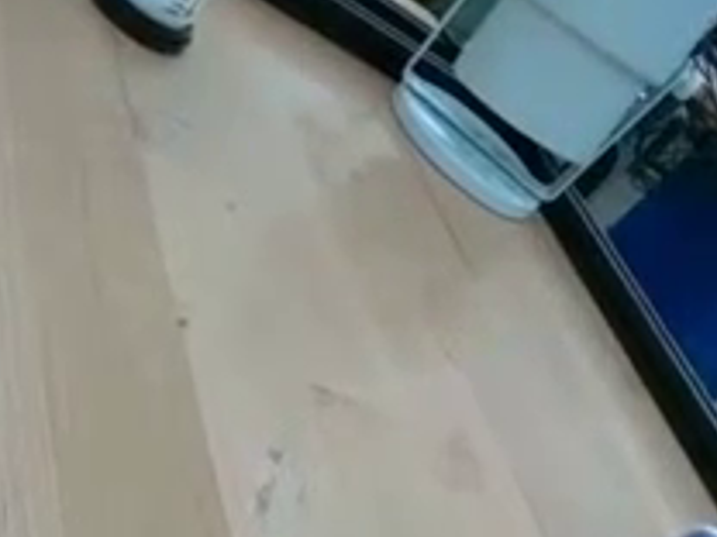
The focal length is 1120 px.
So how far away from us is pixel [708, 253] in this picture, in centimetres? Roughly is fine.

It's about 319cm away.

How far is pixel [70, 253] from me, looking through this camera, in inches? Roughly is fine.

The depth is 13in.

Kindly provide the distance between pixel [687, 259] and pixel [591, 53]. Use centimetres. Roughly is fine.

They're about 278cm apart.

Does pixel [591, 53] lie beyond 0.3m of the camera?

yes

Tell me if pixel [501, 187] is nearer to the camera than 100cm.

yes

